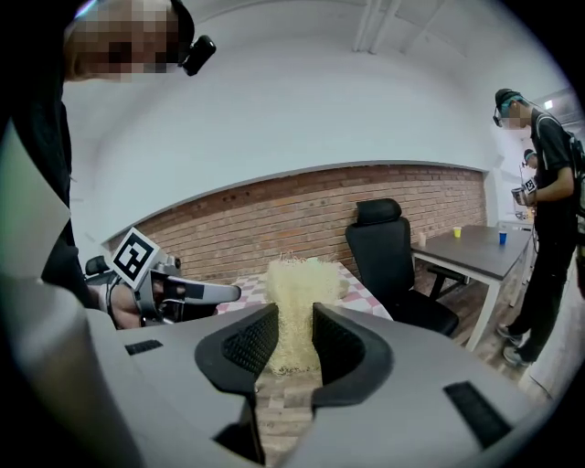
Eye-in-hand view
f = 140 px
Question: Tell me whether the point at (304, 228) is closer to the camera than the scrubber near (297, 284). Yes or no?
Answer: No

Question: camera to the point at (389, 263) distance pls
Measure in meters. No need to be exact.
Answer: 0.85m

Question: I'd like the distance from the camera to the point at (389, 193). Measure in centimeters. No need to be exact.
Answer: 100cm

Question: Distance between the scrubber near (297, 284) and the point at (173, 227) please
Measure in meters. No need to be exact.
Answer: 1.51m

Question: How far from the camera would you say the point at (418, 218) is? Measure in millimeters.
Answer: 1008mm

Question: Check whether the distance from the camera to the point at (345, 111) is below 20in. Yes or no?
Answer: No

